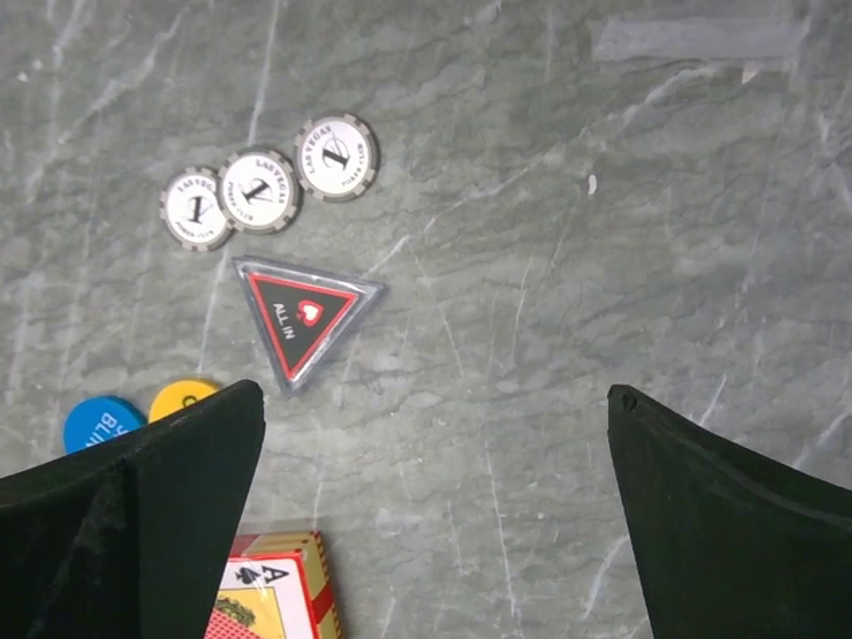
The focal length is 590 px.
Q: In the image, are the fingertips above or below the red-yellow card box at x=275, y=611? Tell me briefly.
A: In the image, the fingertips are above the red-yellow card box at x=275, y=611.
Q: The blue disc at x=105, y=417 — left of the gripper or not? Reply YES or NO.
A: YES
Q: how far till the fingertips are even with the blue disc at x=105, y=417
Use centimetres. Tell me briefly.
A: Approx. 7.2 cm.
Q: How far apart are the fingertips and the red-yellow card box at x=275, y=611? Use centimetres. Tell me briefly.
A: The gap is 19.9 cm.
